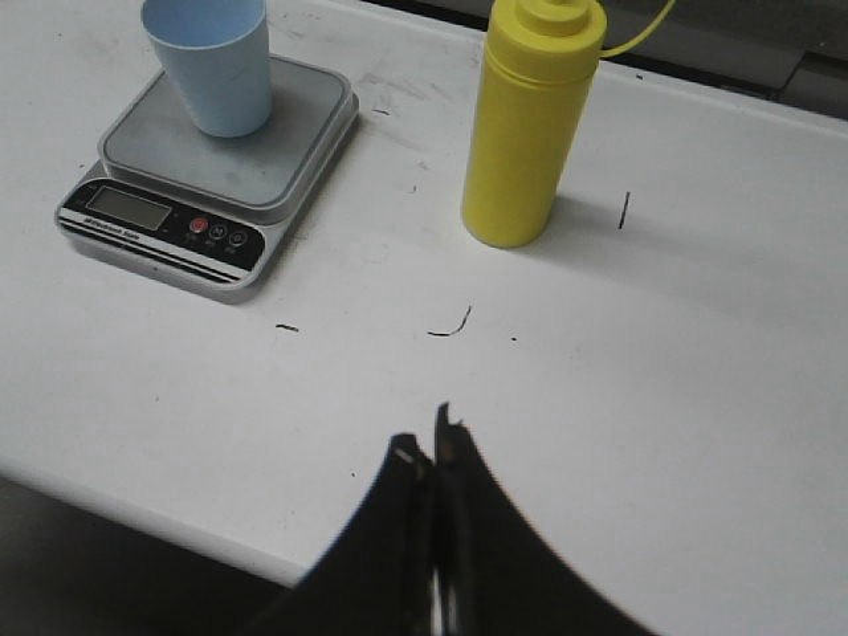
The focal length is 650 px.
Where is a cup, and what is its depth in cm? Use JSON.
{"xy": [211, 60], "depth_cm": 38.9}
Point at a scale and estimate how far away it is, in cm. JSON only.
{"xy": [211, 159], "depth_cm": 44.9}
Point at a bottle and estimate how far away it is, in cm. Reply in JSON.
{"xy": [525, 123], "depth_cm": 36.5}
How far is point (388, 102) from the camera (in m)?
0.54
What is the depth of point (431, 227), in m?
0.47
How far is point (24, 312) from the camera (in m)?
0.42
